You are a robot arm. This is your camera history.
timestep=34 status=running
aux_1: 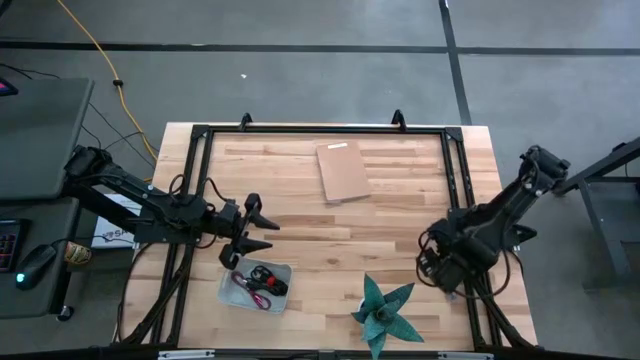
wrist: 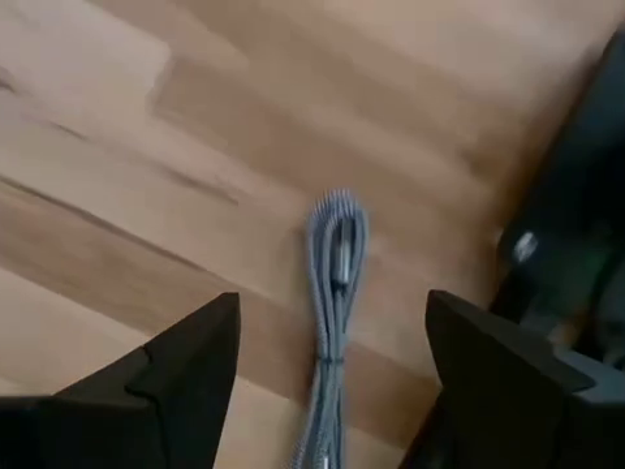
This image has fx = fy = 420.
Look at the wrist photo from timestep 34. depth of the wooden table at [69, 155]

21.8 cm or so.

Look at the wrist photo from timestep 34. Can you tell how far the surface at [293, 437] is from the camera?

Maybe 25.4 cm.

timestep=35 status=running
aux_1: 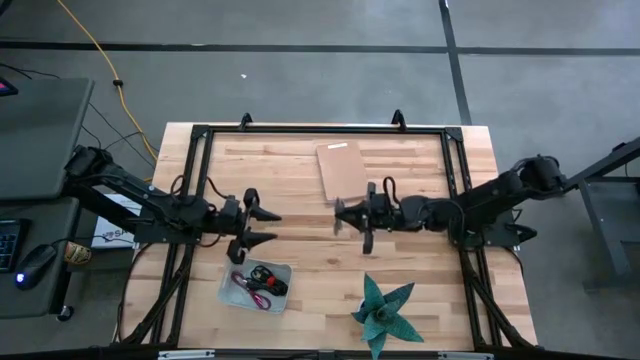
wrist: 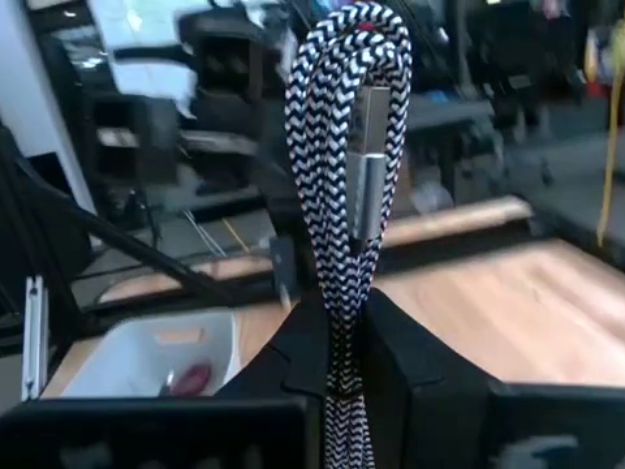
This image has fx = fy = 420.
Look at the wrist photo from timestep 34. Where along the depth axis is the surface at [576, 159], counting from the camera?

21.2 cm.

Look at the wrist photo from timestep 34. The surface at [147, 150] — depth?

22.1 cm, roughly.

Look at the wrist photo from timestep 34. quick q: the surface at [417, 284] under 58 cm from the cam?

Yes.

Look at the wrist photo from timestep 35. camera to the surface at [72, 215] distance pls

Its depth is about 51.9 cm.

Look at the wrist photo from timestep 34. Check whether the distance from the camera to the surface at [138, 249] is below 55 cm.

Yes.

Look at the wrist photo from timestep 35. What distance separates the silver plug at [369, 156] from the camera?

The camera is 8.5 cm from the silver plug at [369, 156].

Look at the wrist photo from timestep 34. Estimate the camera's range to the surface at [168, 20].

It's roughly 21.2 cm from the lens.

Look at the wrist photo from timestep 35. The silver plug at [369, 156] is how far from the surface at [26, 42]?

~320.0 cm

